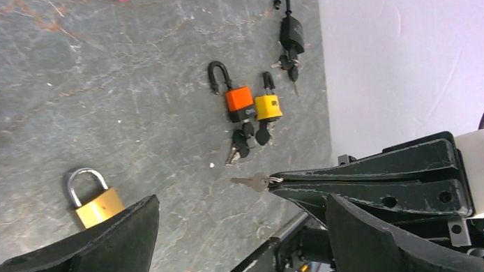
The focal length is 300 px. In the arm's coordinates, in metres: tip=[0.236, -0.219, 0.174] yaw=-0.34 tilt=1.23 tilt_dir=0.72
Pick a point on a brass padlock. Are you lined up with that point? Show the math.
Brass padlock: pixel (97, 211)
Going straight down, the gripper lands at: (77, 197)
Error right in the picture: about 0.011 m
Error up in the picture: about -0.012 m
Picture right, in the arm's axes = (cos(yaw), sin(yaw)) = (cos(-0.34), sin(-0.34)) = (0.943, -0.333)
Picture up, in the arm's axes = (-sin(yaw), cos(yaw)) = (0.333, 0.943)
Move = error right * picture right + error up * picture up = 0.011 * (0.943, -0.333) + (-0.012) * (0.333, 0.943) = (0.006, -0.015) m
Goal = tip + move = (0.236, -0.219) + (0.006, -0.015) = (0.242, -0.234) m
Length of the move = sqrt(0.006^2 + (-0.015)^2) = 0.016 m
Lined up (within 0.02 m)? 0.016 < 0.02, so yes
